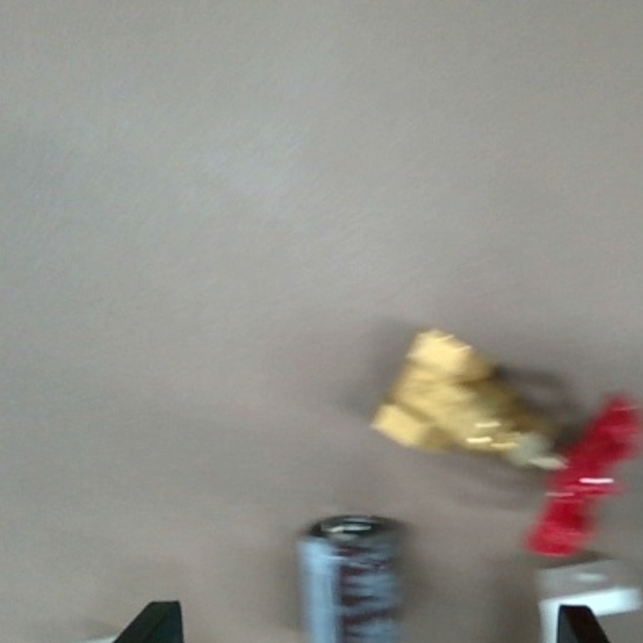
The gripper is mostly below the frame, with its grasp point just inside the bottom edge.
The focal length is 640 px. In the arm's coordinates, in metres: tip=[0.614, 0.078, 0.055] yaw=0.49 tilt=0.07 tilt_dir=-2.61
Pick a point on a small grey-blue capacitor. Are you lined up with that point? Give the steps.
Small grey-blue capacitor: pixel (355, 598)
Where the gripper would land: (387, 577)
Gap right in the picture ≈ -0.010 m
Gap up in the picture ≈ -0.004 m
Picture right, in the arm's axes = (cos(yaw), sin(yaw)) = (cos(0.49), sin(0.49)) = (0.882, 0.471)
Picture up, in the arm's axes = (-sin(yaw), cos(yaw)) = (-0.471, 0.882)
Move = gap right * picture right + gap up * picture up = -0.010 * (0.882, 0.471) + (-0.004) * (-0.471, 0.882) = (-0.007, -0.008) m
Target = tip + move = (0.614, 0.078) + (-0.007, -0.008) = (0.607, 0.070) m
Length of the move = sqrt((-0.007)^2 + (-0.008)^2) = 0.011 m
Lined up (within 0.02 m)? 0.011 < 0.02, so yes
